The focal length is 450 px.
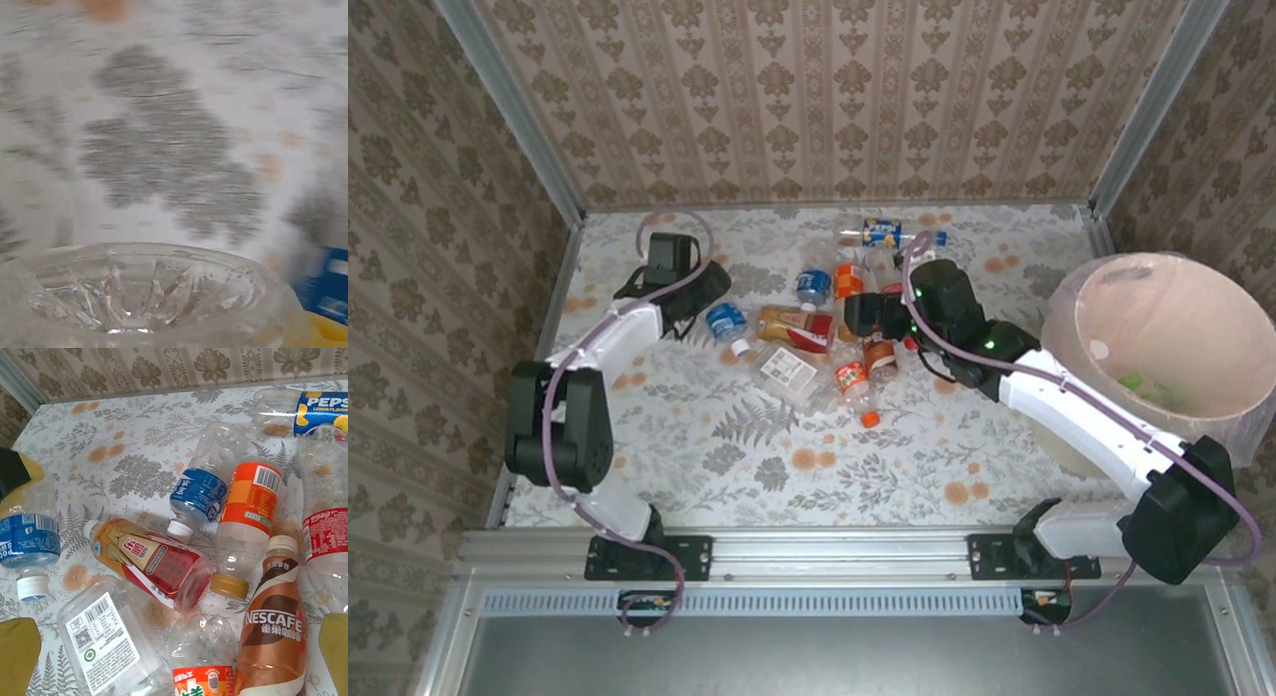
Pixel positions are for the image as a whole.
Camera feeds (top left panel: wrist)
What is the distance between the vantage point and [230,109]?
0.909 feet

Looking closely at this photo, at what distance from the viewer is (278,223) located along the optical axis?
0.28 metres

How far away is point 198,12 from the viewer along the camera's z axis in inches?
10.79

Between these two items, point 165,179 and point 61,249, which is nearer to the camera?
point 61,249

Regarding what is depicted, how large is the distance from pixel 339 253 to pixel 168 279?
180 mm

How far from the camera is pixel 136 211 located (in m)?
0.23

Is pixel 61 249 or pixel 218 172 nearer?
pixel 61 249

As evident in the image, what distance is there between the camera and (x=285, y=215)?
289 millimetres

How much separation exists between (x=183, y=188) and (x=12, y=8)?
127mm

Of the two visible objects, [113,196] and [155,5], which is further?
[155,5]

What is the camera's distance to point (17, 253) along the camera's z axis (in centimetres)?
19.4

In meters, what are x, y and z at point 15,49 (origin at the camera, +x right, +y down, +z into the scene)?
(-0.075, -0.060, 0.207)

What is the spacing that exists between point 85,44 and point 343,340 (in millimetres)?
189

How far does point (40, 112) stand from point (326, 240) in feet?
0.59

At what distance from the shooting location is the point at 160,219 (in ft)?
0.78

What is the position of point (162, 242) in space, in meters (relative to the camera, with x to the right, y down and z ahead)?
(-0.007, 0.036, 0.237)

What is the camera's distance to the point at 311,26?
331 millimetres
